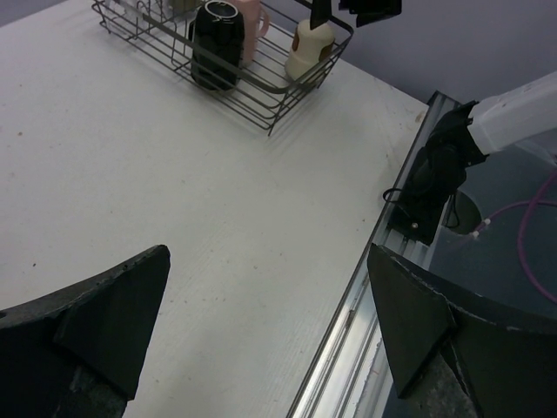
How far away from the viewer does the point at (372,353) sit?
About 41.2 cm.

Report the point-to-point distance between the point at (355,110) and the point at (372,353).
About 43.8 cm.

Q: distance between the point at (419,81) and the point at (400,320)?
About 73.8 cm.

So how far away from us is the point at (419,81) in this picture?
About 73.1 cm.

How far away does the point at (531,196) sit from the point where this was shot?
About 62.9 cm.

